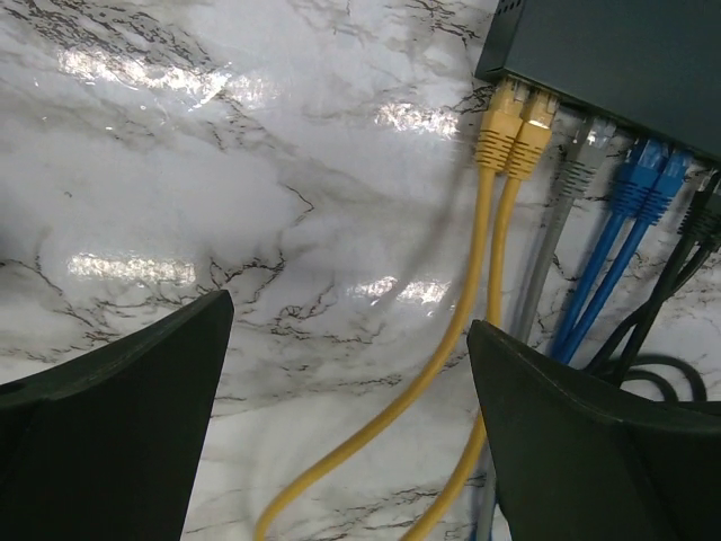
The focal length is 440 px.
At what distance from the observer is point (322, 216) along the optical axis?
186 millimetres

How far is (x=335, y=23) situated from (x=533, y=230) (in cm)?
12.4

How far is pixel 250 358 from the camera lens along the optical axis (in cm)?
20.0

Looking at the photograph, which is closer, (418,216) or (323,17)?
(323,17)

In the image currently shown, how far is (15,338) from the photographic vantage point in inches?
7.01

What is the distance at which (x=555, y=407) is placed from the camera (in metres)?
0.083

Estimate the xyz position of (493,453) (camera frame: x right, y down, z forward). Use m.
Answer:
(0.036, 0.049, 0.122)

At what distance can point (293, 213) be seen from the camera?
0.602 ft

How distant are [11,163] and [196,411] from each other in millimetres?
118

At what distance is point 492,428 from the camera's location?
0.122 m

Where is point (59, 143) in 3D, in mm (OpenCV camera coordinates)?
(-111, -48, 160)

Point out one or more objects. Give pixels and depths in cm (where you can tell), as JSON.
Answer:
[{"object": "grey plug", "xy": [580, 158], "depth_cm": 18.3}, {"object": "yellow cable", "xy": [436, 363]}]

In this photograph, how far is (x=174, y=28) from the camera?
0.155 metres

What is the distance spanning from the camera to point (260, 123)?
170 mm

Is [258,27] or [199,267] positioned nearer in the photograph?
[258,27]

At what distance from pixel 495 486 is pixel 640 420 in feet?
0.703

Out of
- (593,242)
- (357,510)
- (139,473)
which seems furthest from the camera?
(357,510)

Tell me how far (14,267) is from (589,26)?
235 mm
